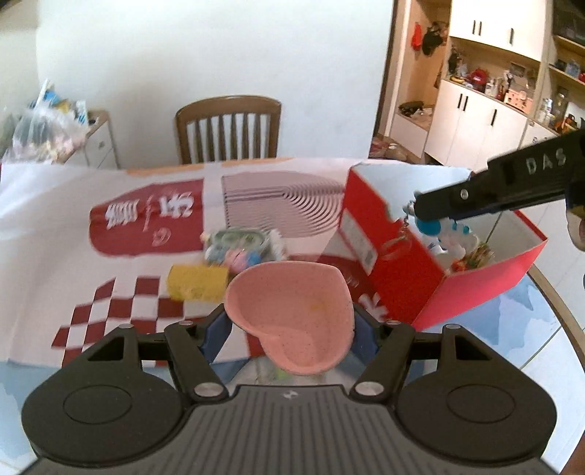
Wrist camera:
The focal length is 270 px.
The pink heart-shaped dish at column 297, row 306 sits 14.4 cm from the camera.
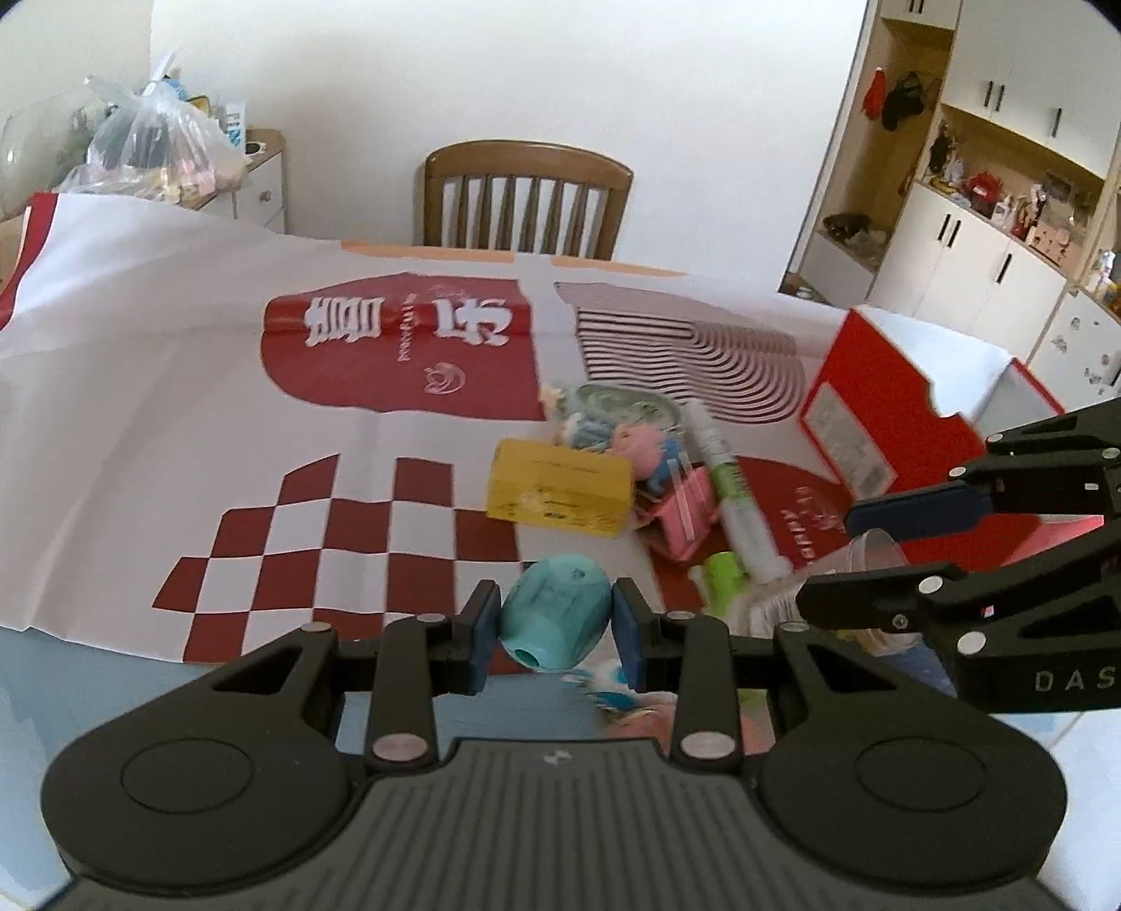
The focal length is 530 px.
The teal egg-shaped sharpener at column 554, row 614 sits 14.1 cm from the camera.
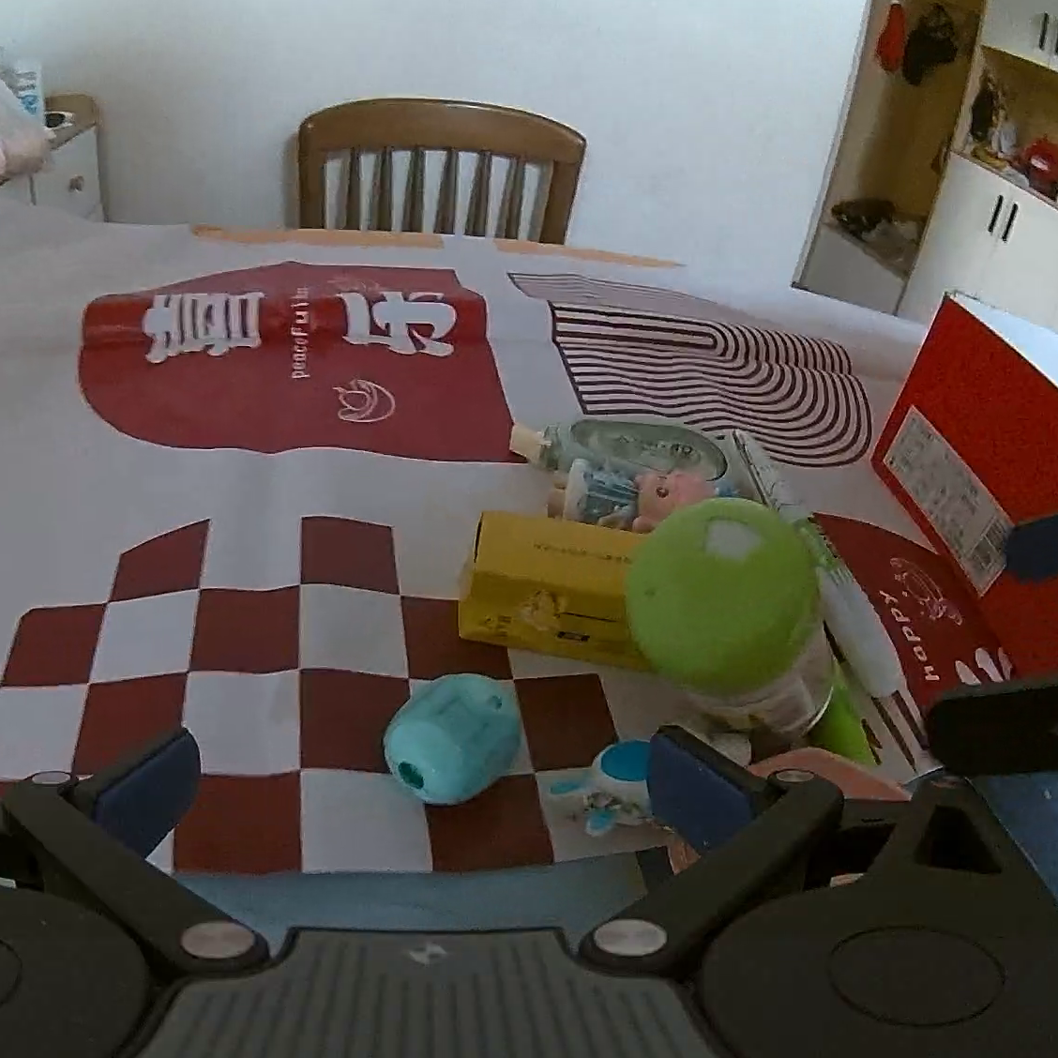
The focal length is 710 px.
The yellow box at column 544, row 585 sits 20.1 cm from the camera.
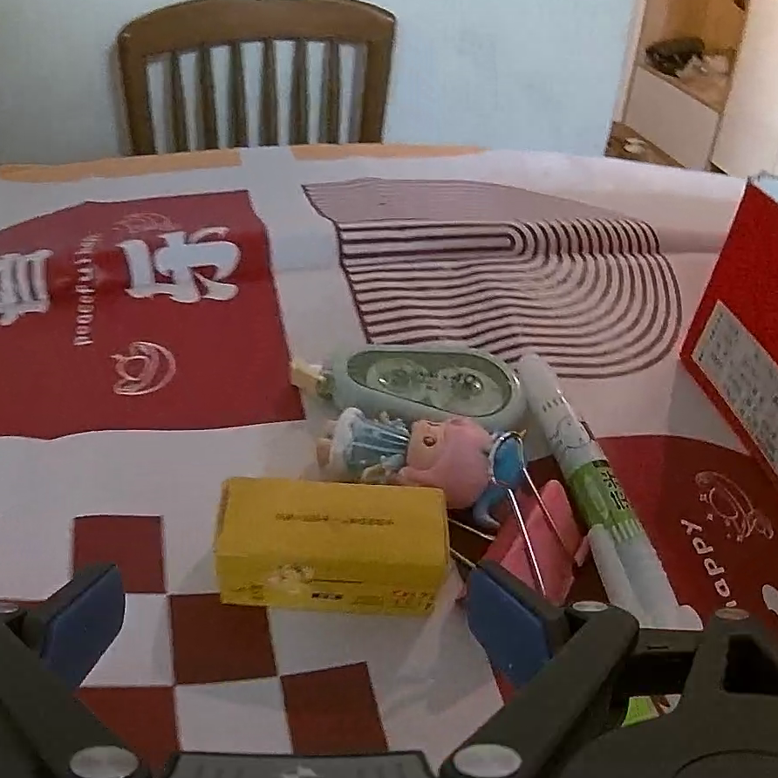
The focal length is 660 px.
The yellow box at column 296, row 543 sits 19.0 cm from the camera.
